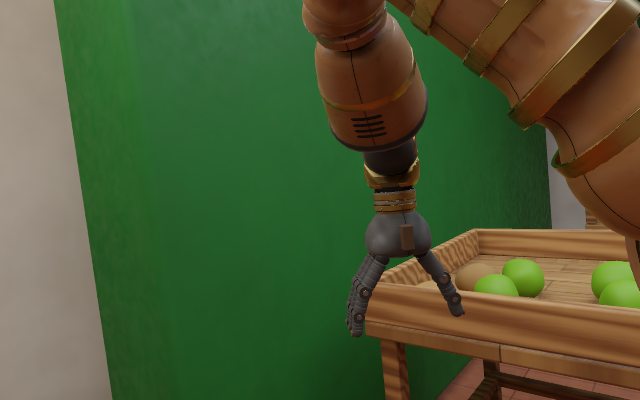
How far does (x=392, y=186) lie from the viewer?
1.910ft

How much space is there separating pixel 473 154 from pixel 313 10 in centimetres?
273.1

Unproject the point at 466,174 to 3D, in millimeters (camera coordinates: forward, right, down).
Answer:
(2796, 941, -164)

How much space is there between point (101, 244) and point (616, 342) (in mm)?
1373

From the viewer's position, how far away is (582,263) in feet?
5.583

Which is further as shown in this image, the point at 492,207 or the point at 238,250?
the point at 492,207

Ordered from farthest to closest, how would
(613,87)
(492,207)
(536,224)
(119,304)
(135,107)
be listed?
(536,224)
(492,207)
(119,304)
(135,107)
(613,87)

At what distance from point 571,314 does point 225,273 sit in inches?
35.71

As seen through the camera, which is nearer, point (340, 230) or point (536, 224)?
point (340, 230)

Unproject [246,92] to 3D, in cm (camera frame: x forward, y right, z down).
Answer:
(139.1, -23.5, -34.4)

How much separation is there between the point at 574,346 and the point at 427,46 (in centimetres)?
186.8

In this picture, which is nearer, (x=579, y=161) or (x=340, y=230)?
(x=579, y=161)

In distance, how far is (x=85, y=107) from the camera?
128.9 centimetres

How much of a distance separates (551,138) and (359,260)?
3.974 m

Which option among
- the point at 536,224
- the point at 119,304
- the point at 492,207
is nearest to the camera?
the point at 119,304

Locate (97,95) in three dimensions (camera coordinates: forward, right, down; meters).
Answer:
(1.232, -0.630, -0.296)

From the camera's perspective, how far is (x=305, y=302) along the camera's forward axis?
5.162ft

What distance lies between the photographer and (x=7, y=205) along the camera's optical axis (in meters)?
1.711

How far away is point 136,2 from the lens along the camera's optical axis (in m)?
1.116

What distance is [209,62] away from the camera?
4.213ft

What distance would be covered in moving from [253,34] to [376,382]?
1504 mm

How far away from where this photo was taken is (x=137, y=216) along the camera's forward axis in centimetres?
117.5

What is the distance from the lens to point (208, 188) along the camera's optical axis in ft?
4.156
